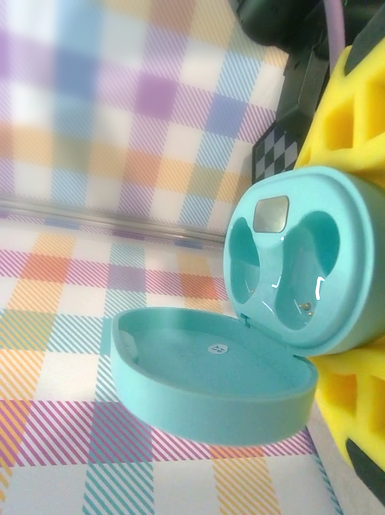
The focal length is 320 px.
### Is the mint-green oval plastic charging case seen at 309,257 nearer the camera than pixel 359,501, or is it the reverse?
mint-green oval plastic charging case seen at 309,257

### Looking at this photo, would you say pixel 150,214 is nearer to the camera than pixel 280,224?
nope

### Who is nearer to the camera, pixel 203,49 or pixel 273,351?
pixel 273,351

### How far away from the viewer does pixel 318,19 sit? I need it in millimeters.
245

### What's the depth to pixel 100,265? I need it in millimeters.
751

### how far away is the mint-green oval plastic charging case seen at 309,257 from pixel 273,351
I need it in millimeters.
25

